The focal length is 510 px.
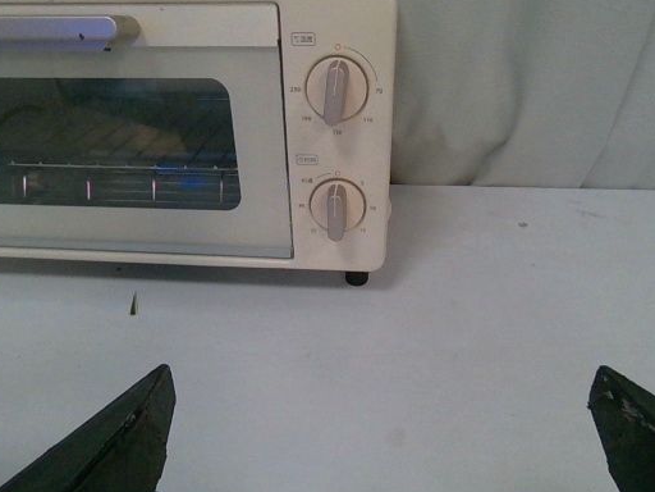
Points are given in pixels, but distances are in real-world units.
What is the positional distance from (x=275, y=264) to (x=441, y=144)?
0.254 m

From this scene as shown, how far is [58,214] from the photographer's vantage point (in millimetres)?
363

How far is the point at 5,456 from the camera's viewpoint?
259 millimetres

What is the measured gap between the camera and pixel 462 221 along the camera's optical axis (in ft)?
1.582

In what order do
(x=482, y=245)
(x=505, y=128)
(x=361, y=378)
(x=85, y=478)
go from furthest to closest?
(x=505, y=128) > (x=482, y=245) > (x=361, y=378) > (x=85, y=478)

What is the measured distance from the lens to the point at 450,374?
1.019 feet

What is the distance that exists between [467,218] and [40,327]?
1.210ft

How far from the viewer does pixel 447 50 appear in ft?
1.536

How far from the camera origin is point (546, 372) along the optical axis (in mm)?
313

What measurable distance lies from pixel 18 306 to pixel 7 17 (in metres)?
0.195

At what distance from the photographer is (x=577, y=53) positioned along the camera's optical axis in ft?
1.505

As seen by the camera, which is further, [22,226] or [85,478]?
[22,226]

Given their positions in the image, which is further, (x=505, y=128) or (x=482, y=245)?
(x=505, y=128)

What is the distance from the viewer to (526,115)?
49.5cm

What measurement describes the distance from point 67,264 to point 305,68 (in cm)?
26.2

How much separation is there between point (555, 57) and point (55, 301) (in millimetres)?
467

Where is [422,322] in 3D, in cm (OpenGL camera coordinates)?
(6.7, -5.3, -35.4)

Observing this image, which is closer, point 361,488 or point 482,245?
point 361,488

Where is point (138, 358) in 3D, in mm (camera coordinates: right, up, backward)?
(-120, -71, -321)

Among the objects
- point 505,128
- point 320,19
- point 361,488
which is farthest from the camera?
point 505,128

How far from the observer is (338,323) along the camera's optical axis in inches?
13.83

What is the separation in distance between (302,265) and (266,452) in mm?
134

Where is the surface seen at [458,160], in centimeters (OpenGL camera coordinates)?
(13.7, 8.9, -53.4)
